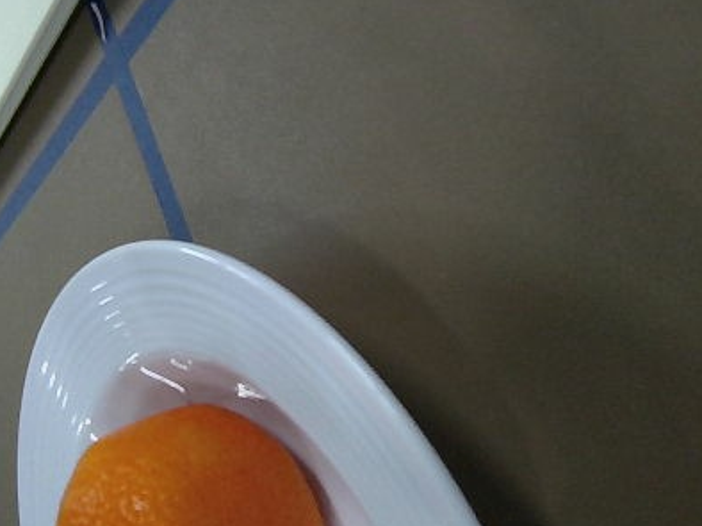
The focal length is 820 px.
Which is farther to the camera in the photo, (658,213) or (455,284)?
(455,284)

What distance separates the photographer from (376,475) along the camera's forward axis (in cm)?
15.9

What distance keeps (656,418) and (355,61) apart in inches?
3.98

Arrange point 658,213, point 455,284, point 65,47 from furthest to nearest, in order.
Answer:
point 65,47 → point 455,284 → point 658,213

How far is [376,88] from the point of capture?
0.626 feet

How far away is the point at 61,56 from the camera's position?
0.29 metres

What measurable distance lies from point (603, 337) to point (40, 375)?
7.20 inches

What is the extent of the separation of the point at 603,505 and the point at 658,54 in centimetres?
8.6

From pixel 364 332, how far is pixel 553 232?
5.8 centimetres

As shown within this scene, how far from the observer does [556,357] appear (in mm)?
169

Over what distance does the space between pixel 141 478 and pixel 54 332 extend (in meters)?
0.09

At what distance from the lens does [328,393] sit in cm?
16.6

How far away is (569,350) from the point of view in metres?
0.17

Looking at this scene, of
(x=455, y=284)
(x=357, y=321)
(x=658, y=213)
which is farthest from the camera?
(x=357, y=321)

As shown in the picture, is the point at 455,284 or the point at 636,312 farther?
the point at 455,284

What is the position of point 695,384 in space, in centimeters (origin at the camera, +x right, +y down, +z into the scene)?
(6.0, 2.1, 15.1)

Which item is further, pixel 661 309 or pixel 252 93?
pixel 252 93

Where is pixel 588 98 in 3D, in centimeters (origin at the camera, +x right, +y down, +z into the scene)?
(4.4, -3.1, 15.7)

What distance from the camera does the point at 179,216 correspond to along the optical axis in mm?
254

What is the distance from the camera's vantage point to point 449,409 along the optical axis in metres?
0.19

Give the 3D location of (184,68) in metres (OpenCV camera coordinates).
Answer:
(-0.050, -0.058, 0.241)

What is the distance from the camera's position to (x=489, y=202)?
174 mm

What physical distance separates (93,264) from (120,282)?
0.01 metres
